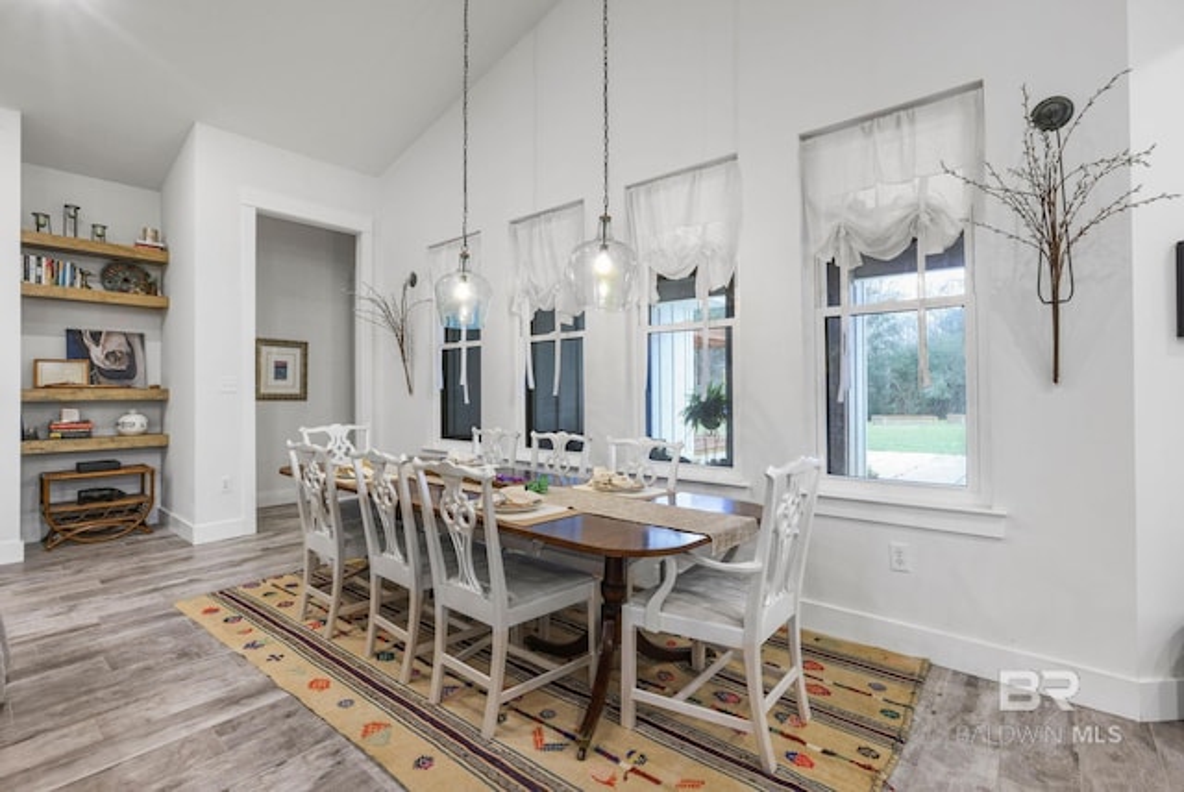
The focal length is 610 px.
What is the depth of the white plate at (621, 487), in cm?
290.5
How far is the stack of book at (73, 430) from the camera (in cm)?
482.4
